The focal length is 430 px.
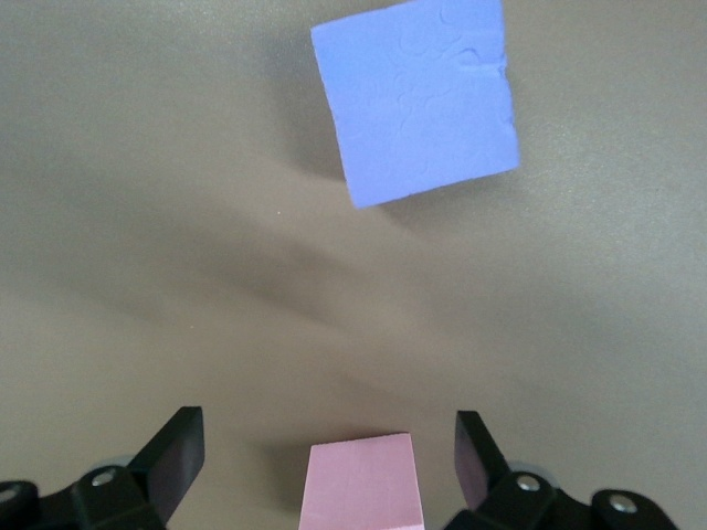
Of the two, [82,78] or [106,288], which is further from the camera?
[106,288]

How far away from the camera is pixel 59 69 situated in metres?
0.19

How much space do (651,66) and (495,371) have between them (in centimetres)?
16.3

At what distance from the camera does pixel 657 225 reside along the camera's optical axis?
0.689ft

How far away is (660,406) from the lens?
245mm

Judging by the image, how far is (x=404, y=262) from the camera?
0.711 ft

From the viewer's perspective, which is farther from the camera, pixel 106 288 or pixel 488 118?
pixel 106 288

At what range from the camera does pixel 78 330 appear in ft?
0.76

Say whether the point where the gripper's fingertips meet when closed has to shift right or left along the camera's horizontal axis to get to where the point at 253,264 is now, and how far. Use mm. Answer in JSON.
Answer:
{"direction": "left", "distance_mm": 42}

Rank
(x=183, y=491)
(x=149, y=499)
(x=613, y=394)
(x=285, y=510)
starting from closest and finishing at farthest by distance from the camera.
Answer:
(x=149, y=499) → (x=183, y=491) → (x=613, y=394) → (x=285, y=510)

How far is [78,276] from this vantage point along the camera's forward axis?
0.22 m

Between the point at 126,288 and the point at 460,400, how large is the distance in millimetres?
192

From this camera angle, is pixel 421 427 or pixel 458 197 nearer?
pixel 458 197

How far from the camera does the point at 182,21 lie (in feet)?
0.59

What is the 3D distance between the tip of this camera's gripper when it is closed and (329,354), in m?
0.07

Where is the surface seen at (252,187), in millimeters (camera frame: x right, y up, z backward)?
(-50, 39, -204)

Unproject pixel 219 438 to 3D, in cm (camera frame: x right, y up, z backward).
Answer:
(-8.2, -10.1, -25.3)

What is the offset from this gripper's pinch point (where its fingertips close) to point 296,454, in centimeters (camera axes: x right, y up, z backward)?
(-2.6, -4.9, -9.3)

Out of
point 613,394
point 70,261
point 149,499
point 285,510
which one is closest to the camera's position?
point 149,499

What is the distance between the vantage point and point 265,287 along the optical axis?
221 millimetres

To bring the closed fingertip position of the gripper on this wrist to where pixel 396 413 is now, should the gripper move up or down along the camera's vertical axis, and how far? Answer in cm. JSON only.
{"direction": "down", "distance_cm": 2.1}

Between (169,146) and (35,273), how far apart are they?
10.1 centimetres

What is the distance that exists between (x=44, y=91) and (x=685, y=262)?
31.8cm

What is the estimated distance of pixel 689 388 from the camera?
24.1cm

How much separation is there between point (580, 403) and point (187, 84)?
0.27 m

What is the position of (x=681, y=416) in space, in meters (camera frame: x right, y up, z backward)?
(0.189, -0.086, -0.248)

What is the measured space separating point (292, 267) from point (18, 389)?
0.581 feet
